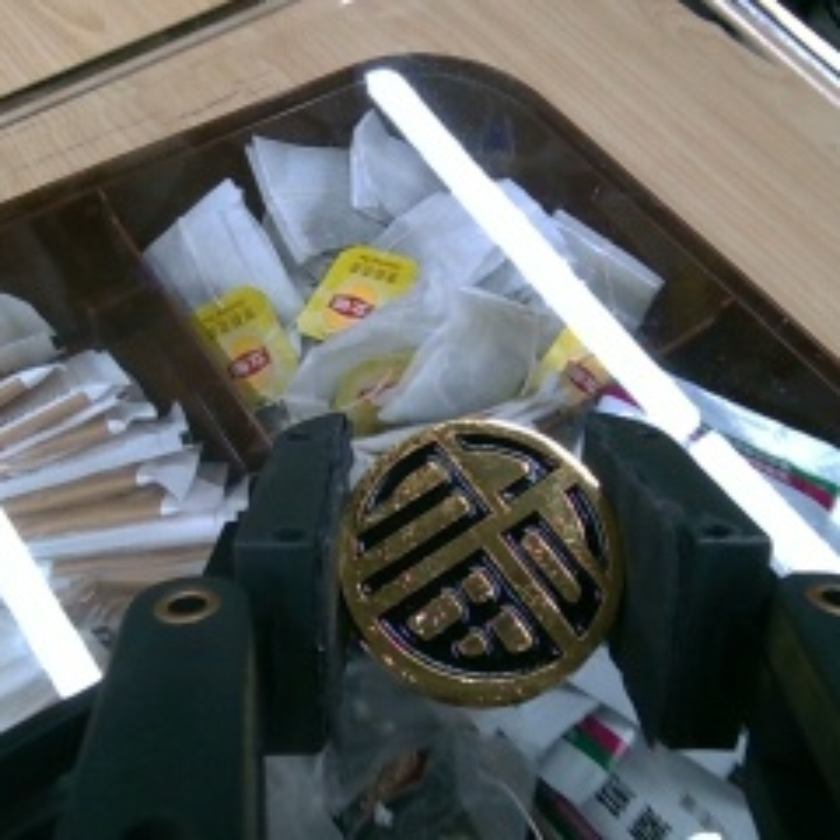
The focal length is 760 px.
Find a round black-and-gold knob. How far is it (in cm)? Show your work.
Position in the image: (474, 565)
Edges: (481, 421), (481, 705)
Apparent size = 705 - 421 = 284 px
Physical size ≈ 3.3 cm
Depth = focal length * physical size / apparent size = 760 * 3.3 / 284 = 8.8 cm
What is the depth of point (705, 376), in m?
0.207
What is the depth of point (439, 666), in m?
0.083
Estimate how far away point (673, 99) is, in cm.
33.4
